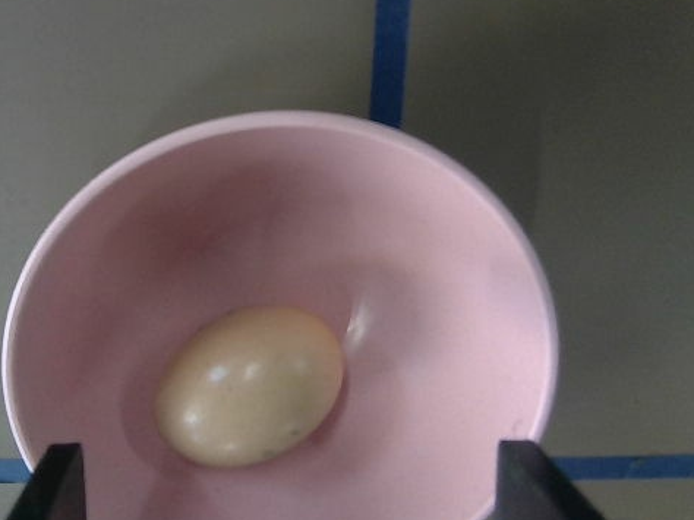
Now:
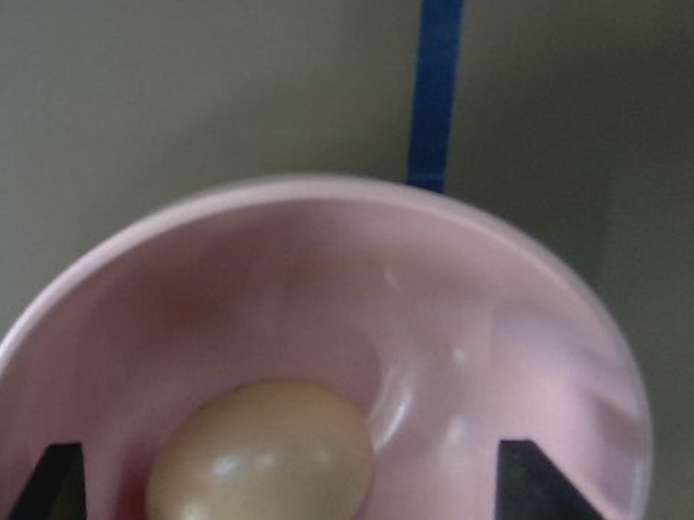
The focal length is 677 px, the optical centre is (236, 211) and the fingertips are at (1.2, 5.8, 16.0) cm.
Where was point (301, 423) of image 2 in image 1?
[282, 336]
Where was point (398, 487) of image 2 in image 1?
[364, 390]
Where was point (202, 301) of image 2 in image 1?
[198, 235]
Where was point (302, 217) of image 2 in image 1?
[280, 154]
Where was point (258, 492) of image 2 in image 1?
[248, 394]
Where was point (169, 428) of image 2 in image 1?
[173, 347]
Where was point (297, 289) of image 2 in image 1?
[279, 226]
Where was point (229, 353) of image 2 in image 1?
[222, 283]
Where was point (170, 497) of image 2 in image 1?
[174, 399]
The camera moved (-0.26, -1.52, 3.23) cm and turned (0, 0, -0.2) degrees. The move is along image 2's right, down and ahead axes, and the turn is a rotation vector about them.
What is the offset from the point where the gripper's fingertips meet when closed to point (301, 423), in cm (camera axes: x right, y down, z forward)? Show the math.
Same point in image 1: (282, 336)
Lens distortion: small
Without the rotation = (282, 336) rotated by (0, 0, 0.2) degrees = (282, 336)
Shift in y = 336 - 423 = -87 px
Pixels from centre = 336 - 211 = 125 px
Depth = (focal length * move down - pixels from centre * move ahead) / shift = (677 * (-1.52) - 125 * 3.23) / (-87) = (-1029.04 - 403.75) / (-87) = -1432.79 / (-87) = 16.5 cm
Right of the camera = (x - centre x) * depth / focal length = (301 - 236) * 16.5 / 677 = 1.6 cm
Down from the camera = (y - centre y) * depth / focal length = (423 - 211) * 16.5 / 677 = 5.2 cm
Offset = (right, down, depth) - fingertips = (1.6, 5.2, 16.5) - (1.2, 5.8, 16.0) = (0.4, -0.6, 0.5) cm
Would the fingertips close on that exact spot? yes
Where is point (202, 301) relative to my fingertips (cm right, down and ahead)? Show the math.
Same point in image 1: (198, 235)
Lens distortion: small
Without the rotation = (198, 235) rotated by (0, 0, 0.2) degrees = (198, 235)
Shift in y = 235 - 301 = -66 px
Pixels from centre = 235 - 211 = 24 px
Depth = (focal length * move down - pixels from centre * move ahead) / shift = (677 * (-1.52) - 24 * 3.23) / (-66) = (-1029.04 - 77.52) / (-66) = -1106.56 / (-66) = 16.8 cm
Right of the camera = (x - centre x) * depth / focal length = (202 - 236) * 16.8 / 677 = -0.8 cm
Down from the camera = (y - centre y) * depth / focal length = (301 - 211) * 16.8 / 677 = 2.2 cm
Offset = (right, down, depth) - fingertips = (-0.8, 2.2, 16.8) - (1.2, 5.8, 16.0) = (-2.0, -3.6, 0.8) cm
Would the fingertips close on that exact spot? no
